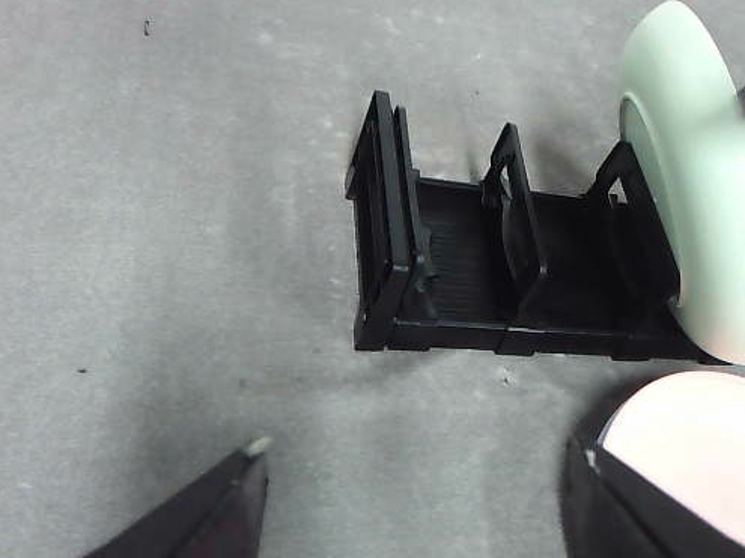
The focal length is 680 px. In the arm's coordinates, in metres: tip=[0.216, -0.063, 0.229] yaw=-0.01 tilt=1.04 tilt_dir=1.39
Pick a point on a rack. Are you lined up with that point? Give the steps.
Rack: at (529, 254)
Spot straight below the gripper: below the picture
Offset right in the picture ≈ 0.096 m
Offset up in the picture ≈ 0.183 m
Picture right, in the arm's axes = (cos(yaw), sin(yaw)) = (cos(-0.01), sin(-0.01)) = (1.000, -0.010)
Picture up, in the arm's axes = (-sin(yaw), cos(yaw)) = (0.010, 1.000)
Move = offset right × picture right + offset up × picture up = 0.096 × (1.000, -0.010) + 0.183 × (0.010, 1.000) = (0.098, 0.182) m
Target = tip + move = (0.216, -0.063) + (0.098, 0.182) = (0.314, 0.119) m
Distance to move = √(0.098² + 0.182²) = 0.207 m
Lined up (within 0.02 m)? 0.207 ≥ 0.02, so no
